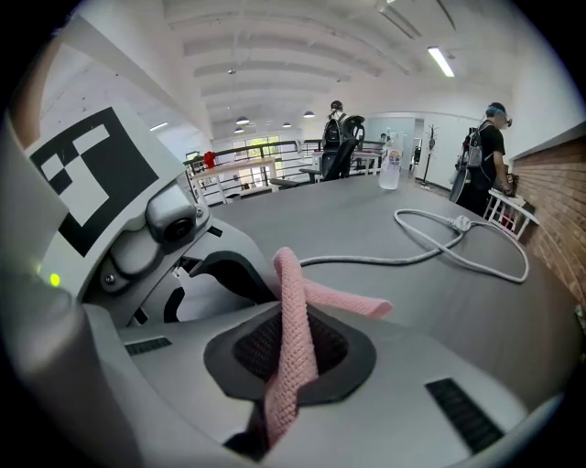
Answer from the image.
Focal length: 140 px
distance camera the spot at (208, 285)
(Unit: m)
0.170 m
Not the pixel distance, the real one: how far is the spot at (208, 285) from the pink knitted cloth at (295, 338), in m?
0.159 m
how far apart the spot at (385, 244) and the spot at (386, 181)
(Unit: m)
0.359 m
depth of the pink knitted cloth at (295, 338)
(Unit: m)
0.069 m
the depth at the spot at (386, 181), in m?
0.435 m
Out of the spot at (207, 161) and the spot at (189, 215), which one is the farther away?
the spot at (207, 161)
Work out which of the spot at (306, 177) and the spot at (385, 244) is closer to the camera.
the spot at (385, 244)
